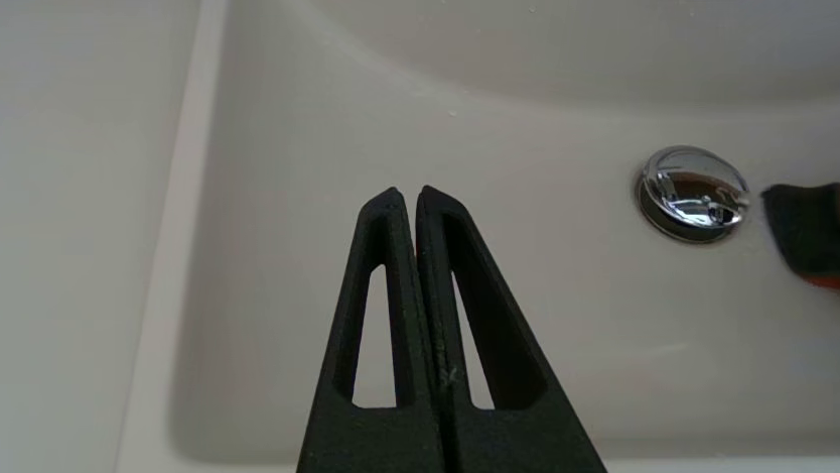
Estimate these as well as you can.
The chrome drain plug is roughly 0.07 metres across.
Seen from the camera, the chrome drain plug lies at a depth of 0.44 metres.
